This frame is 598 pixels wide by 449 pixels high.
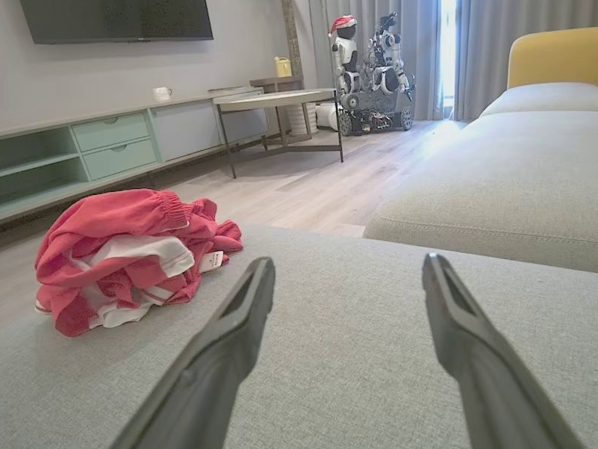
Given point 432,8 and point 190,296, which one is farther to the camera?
point 432,8

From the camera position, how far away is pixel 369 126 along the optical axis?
3392 mm

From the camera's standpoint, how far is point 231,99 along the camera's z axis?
8.224 feet

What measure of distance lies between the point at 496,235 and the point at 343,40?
3.594 metres

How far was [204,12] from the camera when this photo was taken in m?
2.808

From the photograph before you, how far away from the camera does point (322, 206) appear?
5.710ft

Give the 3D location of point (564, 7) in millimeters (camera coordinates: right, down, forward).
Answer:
(2158, -1790, 2772)

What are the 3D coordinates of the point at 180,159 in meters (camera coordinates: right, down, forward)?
(-0.767, -0.421, 2.523)

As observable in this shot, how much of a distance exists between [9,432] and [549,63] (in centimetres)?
299.6

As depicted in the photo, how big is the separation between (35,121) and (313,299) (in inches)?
89.52

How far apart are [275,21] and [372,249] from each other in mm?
3627

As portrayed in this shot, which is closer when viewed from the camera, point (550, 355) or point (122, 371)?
point (550, 355)

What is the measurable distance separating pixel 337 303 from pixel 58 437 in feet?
0.768

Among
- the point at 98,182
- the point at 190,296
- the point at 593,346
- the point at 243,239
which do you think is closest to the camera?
the point at 593,346

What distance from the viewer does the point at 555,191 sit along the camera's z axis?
56.5 cm

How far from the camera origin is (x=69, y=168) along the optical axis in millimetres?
2124

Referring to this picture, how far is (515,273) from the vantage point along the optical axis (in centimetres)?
35.6

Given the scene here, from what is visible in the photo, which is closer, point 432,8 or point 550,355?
point 550,355

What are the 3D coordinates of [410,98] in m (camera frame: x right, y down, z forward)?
(1.029, -1.169, 3.345)

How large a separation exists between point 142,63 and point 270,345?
2.684 m

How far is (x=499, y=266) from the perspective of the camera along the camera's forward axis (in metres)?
0.381

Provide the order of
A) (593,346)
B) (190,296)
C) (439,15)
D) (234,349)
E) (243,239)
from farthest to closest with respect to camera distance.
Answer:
(439,15)
(243,239)
(190,296)
(593,346)
(234,349)

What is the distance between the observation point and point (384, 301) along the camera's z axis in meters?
0.336
